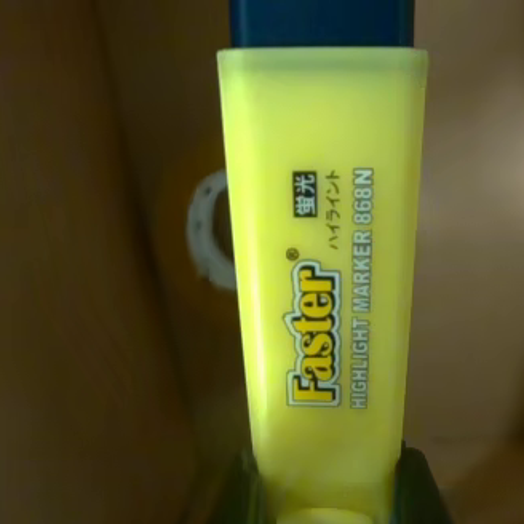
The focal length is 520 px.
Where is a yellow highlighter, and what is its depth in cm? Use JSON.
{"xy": [321, 66], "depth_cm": 6.0}
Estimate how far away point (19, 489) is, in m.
0.095
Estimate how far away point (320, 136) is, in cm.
6.3
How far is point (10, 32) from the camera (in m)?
0.109
